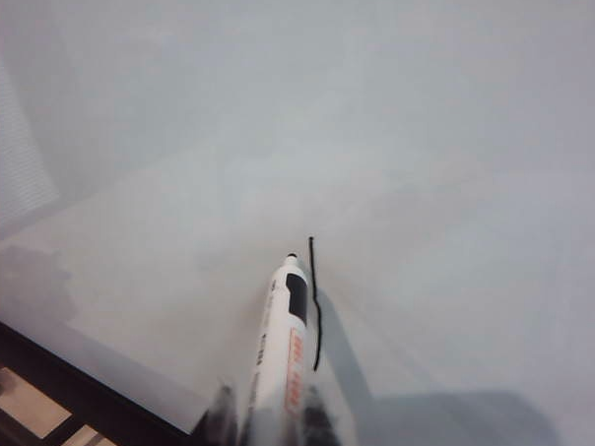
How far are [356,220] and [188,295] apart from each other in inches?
5.73

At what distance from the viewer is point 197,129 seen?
21.0 centimetres

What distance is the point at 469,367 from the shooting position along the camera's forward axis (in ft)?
0.59

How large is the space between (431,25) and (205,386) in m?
0.28

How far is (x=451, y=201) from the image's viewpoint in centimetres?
15.3

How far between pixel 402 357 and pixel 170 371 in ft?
0.70

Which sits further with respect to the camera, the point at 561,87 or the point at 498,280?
the point at 498,280

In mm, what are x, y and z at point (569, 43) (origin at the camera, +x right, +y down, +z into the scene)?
(70, -46, 114)

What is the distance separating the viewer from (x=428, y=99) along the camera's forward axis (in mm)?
142

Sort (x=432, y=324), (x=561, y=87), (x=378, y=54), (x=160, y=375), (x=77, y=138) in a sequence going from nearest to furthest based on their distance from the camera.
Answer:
1. (x=561, y=87)
2. (x=378, y=54)
3. (x=432, y=324)
4. (x=77, y=138)
5. (x=160, y=375)

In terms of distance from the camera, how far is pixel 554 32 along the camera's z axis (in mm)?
115

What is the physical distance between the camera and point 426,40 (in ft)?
0.44

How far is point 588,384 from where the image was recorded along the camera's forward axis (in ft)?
0.51

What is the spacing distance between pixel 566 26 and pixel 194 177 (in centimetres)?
16.8

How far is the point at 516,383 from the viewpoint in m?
0.17

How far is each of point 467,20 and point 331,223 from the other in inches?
3.60

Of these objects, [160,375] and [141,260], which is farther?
[160,375]

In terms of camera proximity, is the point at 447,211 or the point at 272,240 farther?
the point at 272,240

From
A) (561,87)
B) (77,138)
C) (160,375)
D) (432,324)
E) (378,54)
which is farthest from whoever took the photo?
(160,375)

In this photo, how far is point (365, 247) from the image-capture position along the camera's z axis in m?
0.18

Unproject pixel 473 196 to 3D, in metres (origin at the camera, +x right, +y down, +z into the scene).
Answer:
(0.058, -0.009, 0.147)

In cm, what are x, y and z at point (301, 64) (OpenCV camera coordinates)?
(0.2, -5.8, 16.3)

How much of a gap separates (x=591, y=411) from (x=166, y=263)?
22.6cm
